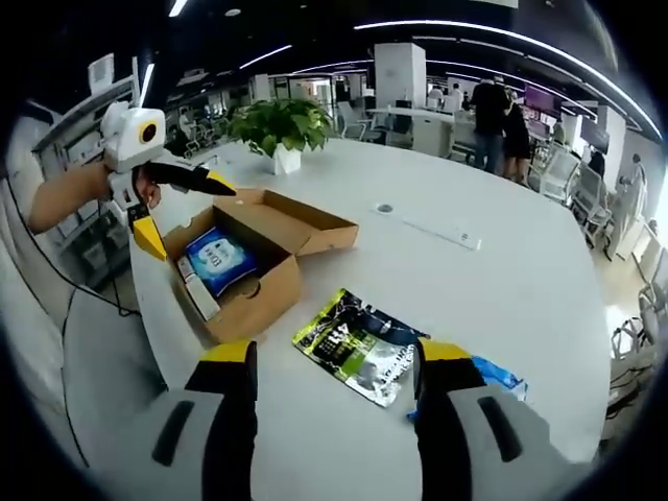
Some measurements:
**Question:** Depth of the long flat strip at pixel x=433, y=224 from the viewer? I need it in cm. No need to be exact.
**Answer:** It's about 48 centimeters away.

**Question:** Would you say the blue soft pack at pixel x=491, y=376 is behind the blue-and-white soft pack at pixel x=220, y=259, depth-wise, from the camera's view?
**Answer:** No.

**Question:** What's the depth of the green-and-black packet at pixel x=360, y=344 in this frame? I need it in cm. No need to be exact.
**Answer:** Maybe 27 centimeters.

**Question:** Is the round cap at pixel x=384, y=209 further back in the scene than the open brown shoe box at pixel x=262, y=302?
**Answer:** Yes.

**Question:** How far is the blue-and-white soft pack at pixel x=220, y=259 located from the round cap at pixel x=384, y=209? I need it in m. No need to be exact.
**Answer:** Close to 0.40 meters.

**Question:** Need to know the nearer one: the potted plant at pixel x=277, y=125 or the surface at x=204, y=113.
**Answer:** Looks like the potted plant at pixel x=277, y=125.

